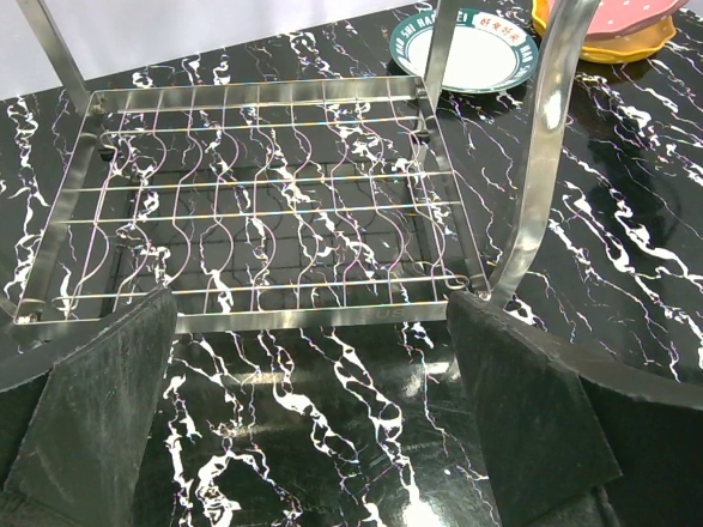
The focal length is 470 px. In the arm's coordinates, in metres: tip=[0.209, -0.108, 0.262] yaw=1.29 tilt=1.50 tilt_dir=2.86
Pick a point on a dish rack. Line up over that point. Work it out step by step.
Dish rack: at (289, 204)
Where the gripper would land: (325, 469)
Gap right in the image ≈ -0.039 m
Gap up in the image ≈ 0.265 m
Image right, in the arm's axes = (cos(yaw), sin(yaw)) = (cos(1.29), sin(1.29)) = (0.277, 0.961)
Image up, in the arm's axes = (-sin(yaw), cos(yaw)) = (-0.961, 0.277)
Move = gap right × image right + gap up × image up = -0.039 × (0.277, 0.961) + 0.265 × (-0.961, 0.277) = (-0.265, 0.036) m
New position = tip + move = (0.209, -0.108) + (-0.265, 0.036) = (-0.056, -0.072) m
Length of the move = √((-0.265)² + 0.036²) = 0.267 m
Already lined up (within 0.02 m)? 0.267 ≥ 0.02, so no
